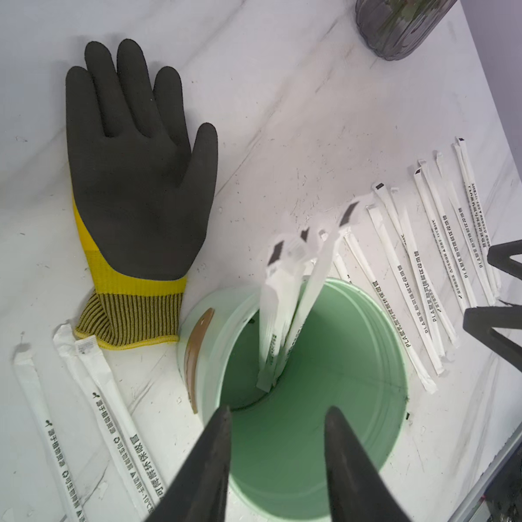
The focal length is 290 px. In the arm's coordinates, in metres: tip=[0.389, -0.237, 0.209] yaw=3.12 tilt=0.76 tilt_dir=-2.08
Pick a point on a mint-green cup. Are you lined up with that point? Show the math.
Mint-green cup: at (345, 368)
Going straight down, the gripper lands at: (198, 354)
Offset right in the image ≈ 0.089 m
Offset up in the image ≈ -0.004 m
Image right, in the arm's axes = (cos(yaw), sin(yaw)) = (cos(3.12), sin(3.12)) = (-1.000, 0.022)
Image up, in the arm's axes = (-sin(yaw), cos(yaw)) = (-0.022, -1.000)
Move = offset right × image right + offset up × image up = 0.089 × (-1.000, 0.022) + (-0.004) × (-0.022, -1.000) = (-0.089, 0.006) m
Goal = tip + move = (0.389, -0.237) + (-0.089, 0.006) = (0.300, -0.231) m
Distance to move = √((-0.089)² + 0.006²) = 0.089 m
Lined up (within 0.02 m)? 0.089 ≥ 0.02, so no
